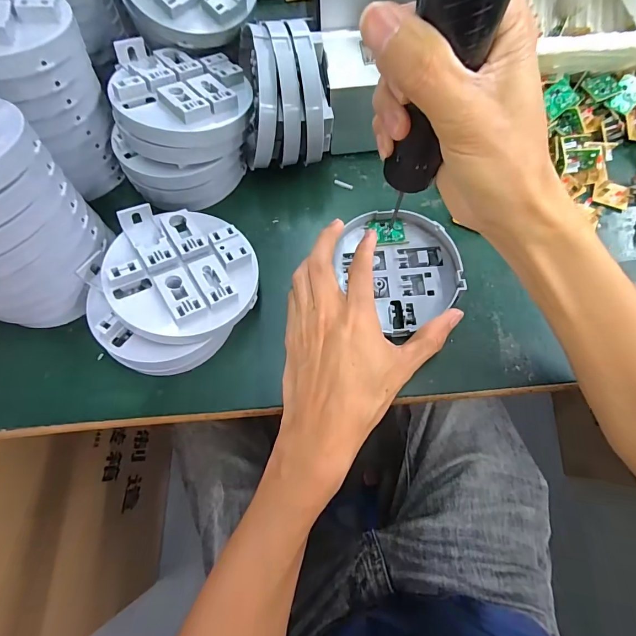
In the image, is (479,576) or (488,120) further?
(479,576)

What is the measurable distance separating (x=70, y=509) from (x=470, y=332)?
63.6 cm

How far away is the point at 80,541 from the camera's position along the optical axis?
624mm

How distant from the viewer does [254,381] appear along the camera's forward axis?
0.291 meters

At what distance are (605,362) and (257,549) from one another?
237 mm

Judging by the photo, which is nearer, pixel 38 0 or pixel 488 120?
pixel 488 120

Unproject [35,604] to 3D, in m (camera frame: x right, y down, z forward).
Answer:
(-0.373, 0.377, 0.535)

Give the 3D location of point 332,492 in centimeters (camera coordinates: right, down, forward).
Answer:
(1.0, 11.0, 24.6)

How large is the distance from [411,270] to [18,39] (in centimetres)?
29.7

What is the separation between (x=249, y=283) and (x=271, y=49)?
166mm

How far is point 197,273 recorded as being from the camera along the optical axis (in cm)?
26.5

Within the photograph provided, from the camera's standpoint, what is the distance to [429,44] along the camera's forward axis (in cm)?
14.0

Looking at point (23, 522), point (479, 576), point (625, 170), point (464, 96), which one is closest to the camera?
point (464, 96)

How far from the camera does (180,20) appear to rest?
281mm

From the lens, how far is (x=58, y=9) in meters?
0.235

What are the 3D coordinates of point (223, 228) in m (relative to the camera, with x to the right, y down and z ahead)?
(-0.071, -0.069, 0.284)

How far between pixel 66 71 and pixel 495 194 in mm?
286

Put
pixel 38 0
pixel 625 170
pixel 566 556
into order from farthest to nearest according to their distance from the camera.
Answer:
pixel 566 556 > pixel 625 170 > pixel 38 0

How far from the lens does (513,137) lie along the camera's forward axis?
16.1cm

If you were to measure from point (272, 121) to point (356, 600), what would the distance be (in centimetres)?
46.6

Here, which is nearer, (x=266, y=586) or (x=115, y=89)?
(x=266, y=586)

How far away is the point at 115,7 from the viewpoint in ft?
1.051

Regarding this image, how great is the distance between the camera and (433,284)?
292 millimetres
